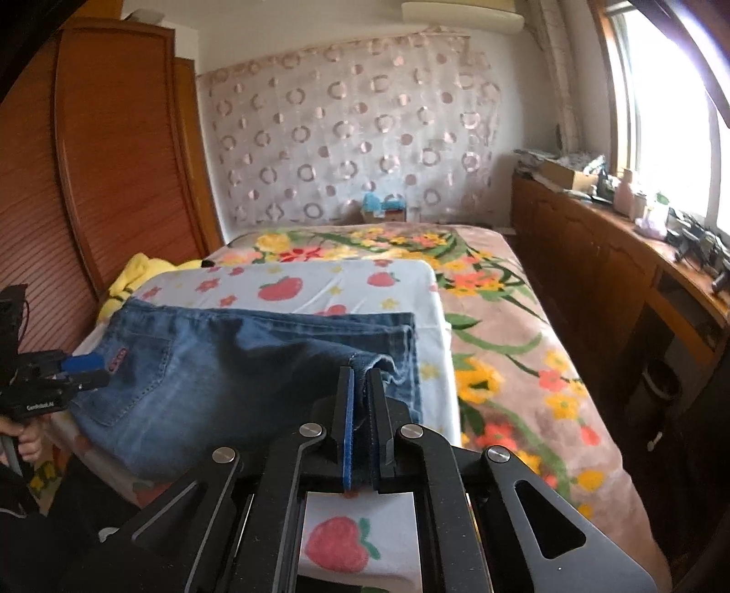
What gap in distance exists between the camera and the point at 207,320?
350 millimetres

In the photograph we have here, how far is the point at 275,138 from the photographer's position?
1852 millimetres

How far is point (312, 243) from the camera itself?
4.610 feet

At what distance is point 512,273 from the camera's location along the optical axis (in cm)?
96.4

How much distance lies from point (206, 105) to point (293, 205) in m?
1.245

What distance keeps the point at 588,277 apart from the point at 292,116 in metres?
2.180

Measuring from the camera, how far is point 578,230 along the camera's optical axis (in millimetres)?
1067

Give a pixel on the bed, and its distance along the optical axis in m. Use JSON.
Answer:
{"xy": [525, 319], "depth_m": 0.723}

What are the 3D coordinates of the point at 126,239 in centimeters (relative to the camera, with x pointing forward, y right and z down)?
(85.2, -95.9, -26.2)

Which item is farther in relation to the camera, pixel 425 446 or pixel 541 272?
pixel 541 272

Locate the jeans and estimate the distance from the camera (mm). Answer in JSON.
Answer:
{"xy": [219, 365], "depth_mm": 289}

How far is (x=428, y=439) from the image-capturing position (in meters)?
0.075

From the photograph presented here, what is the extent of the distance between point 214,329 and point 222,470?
31.4 centimetres

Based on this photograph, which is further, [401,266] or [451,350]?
[451,350]

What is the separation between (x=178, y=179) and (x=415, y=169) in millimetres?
1597

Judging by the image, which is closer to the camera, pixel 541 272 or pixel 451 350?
pixel 451 350

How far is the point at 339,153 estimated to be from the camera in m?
1.893

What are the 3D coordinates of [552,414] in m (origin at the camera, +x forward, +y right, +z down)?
(0.450, 0.408, 0.235)

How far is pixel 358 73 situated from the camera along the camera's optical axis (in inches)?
59.81
